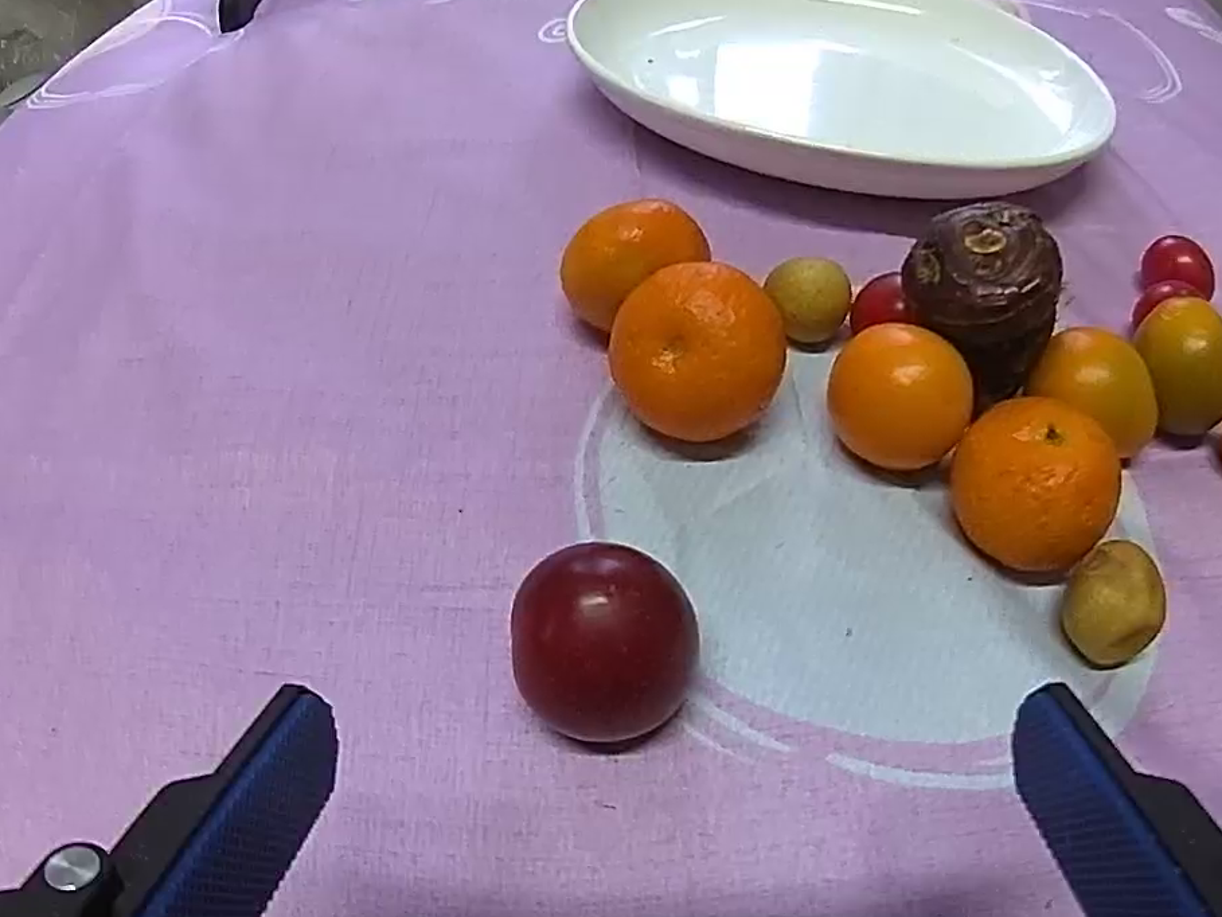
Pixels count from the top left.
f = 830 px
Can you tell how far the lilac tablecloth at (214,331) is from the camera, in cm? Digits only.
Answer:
24.6
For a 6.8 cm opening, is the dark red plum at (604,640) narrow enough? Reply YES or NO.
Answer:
YES
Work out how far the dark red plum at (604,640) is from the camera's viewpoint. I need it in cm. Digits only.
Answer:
14.7
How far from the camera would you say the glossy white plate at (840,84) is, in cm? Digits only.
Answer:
35.9
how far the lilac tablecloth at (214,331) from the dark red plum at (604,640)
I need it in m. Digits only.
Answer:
0.189
